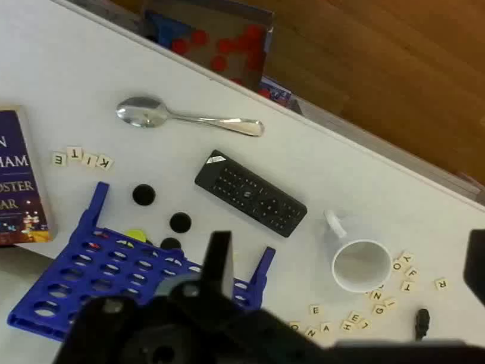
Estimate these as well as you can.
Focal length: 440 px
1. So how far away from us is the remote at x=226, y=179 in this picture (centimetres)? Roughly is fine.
Around 61 centimetres.
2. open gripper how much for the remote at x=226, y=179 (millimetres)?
Approximately 57 millimetres.
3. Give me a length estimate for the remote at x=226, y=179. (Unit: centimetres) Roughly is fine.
I'd guess 16 centimetres.
